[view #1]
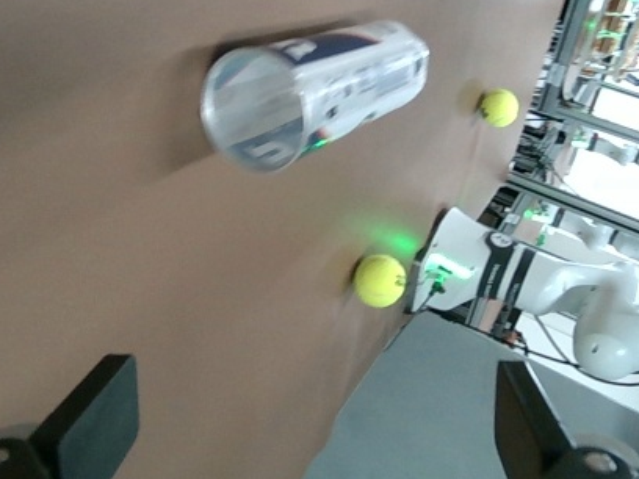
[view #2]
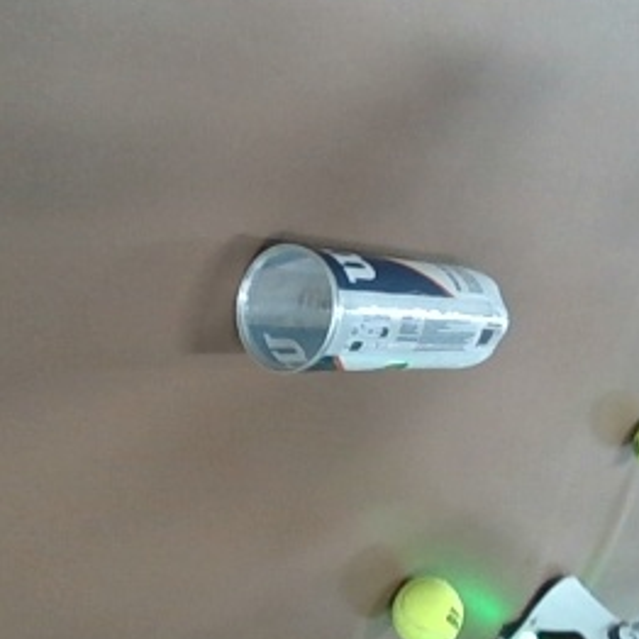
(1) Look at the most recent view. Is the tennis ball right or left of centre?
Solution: right
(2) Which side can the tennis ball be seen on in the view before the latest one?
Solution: right
